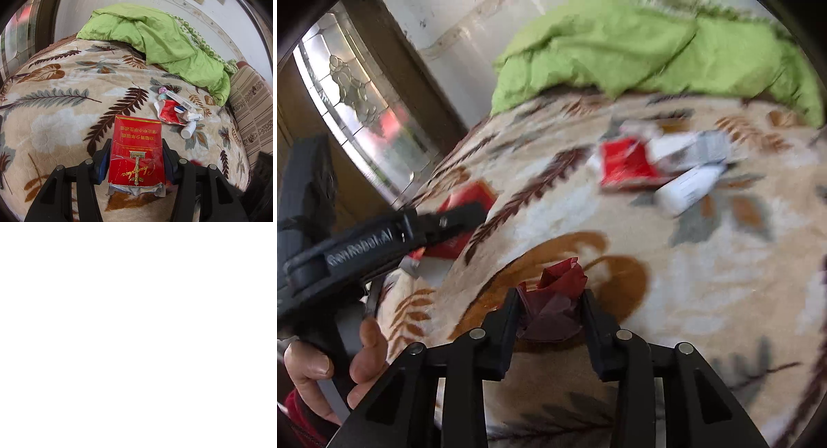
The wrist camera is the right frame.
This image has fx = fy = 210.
1. Depth to the spot at [666, 213], please.
(A) 3.8 in (B) 1.2 in (C) 2.2 in (D) 6.8 in
D
2. Report the depth value at the crumpled dark red wrapper at [556, 295].
(A) 15.6 in (B) 8.3 in (C) 4.4 in
C
3. Please determine whether the spot at [522, 367] is closer to the camera than the spot at [512, 61].
(A) No (B) Yes
B
4. Quick sanity check: the spot at [481, 349] more than 4.8 in out from the camera?
(A) Yes (B) No
B
5. Depth reading at the spot at [509, 179]?
(A) 6.0 in (B) 12.2 in (C) 24.8 in (D) 50.5 in
B
6. How far away does the spot at [424, 354] sit from the point where this was shot?
(A) 1.5 in (B) 0.9 in (C) 2.5 in (D) 4.1 in
C
7. is the camera less than 4.2 in away from the spot at [409, 243]
(A) Yes (B) No
A
